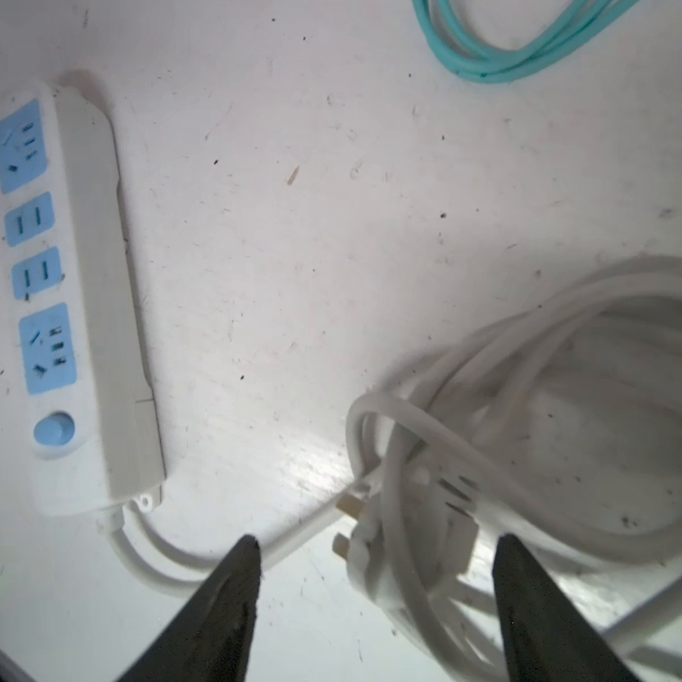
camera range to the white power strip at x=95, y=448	16.8 cm
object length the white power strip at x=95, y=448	18.4 cm
